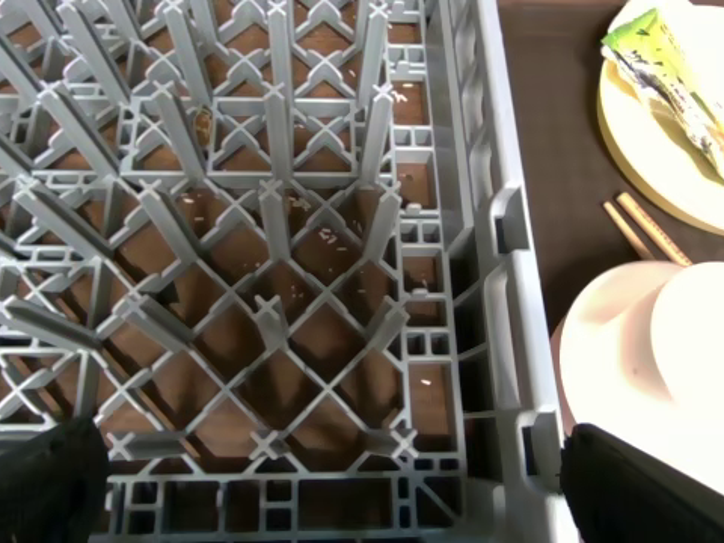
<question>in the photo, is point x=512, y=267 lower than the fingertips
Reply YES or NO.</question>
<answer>NO.</answer>
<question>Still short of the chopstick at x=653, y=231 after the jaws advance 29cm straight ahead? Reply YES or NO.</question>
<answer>NO</answer>
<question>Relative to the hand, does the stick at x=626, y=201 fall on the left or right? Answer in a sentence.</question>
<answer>That's right.</answer>
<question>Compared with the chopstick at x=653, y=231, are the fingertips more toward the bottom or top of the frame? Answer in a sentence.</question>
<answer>The fingertips are closer to the bottom edge than the chopstick at x=653, y=231.</answer>
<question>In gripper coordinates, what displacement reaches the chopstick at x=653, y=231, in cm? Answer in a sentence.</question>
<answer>The gripper should go 20.3cm right, 4.1cm down and 21.8cm forward.</answer>
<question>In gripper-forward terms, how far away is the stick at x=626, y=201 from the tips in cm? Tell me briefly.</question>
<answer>The stick at x=626, y=201: 23.3cm.</answer>
